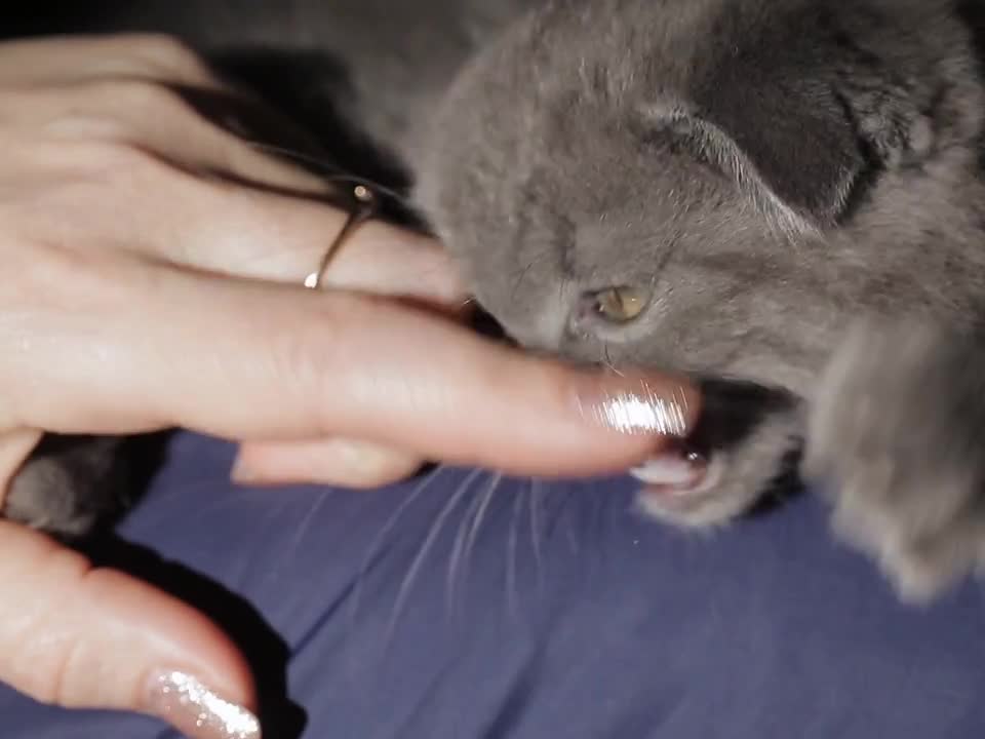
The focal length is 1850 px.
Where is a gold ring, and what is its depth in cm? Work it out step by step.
Position in the image: (352, 221)
Endpoints: (309, 286), (370, 190)
Apparent size = √((370 - 309)² + (286 - 190)²) = 114 px
Real size ≈ 1.5 cm
Depth = focal length × real size / apparent size = 1850 × 1.5 / 114 = 24.3 cm
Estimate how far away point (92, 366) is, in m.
0.21
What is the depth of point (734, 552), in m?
0.22
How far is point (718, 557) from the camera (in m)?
0.22
